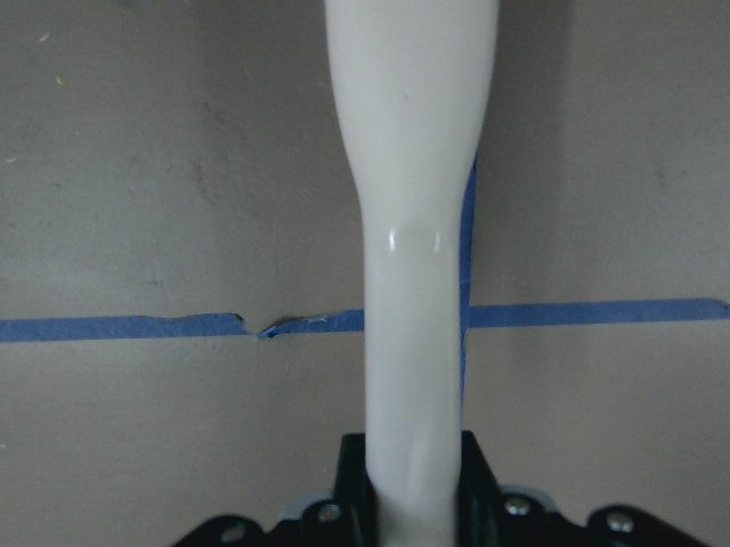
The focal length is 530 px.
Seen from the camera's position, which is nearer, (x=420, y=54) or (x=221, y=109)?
(x=420, y=54)

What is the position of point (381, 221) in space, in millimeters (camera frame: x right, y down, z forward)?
(4, -13, 126)

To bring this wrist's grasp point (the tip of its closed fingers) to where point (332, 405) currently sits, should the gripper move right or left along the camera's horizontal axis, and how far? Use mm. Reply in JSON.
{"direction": "left", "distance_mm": 27}

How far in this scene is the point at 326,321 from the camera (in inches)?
8.17

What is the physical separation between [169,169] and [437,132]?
0.342 ft

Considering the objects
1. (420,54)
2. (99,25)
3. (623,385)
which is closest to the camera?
(420,54)

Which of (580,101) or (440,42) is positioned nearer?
(440,42)

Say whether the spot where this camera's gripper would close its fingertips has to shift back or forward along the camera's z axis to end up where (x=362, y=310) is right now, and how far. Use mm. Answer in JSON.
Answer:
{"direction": "forward", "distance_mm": 46}

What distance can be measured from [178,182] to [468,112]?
108 millimetres

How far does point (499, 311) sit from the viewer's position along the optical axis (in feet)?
0.679

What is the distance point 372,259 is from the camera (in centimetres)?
12.9

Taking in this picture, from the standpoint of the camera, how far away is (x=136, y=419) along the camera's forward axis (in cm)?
22.4

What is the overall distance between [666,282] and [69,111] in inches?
8.80

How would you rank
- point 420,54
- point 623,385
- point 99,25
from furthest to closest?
point 623,385 > point 99,25 > point 420,54

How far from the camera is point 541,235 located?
19.5 cm

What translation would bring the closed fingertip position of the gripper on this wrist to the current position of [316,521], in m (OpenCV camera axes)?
(-0.023, -0.006, -0.050)

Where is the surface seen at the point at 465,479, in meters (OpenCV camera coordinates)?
(0.025, 0.051, 0.132)

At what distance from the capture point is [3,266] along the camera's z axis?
0.641 ft

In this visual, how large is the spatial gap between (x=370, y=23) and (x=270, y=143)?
2.84 inches

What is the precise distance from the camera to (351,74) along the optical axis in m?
0.122

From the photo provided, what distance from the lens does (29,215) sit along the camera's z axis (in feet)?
0.617

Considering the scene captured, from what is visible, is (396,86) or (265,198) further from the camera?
(265,198)

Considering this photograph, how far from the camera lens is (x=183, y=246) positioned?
194 millimetres

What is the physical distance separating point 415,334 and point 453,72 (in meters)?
0.061

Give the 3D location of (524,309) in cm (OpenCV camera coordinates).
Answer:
(6.2, 1.3, 20.7)

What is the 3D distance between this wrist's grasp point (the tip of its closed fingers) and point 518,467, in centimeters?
10.1

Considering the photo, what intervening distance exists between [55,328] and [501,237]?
17.5 centimetres
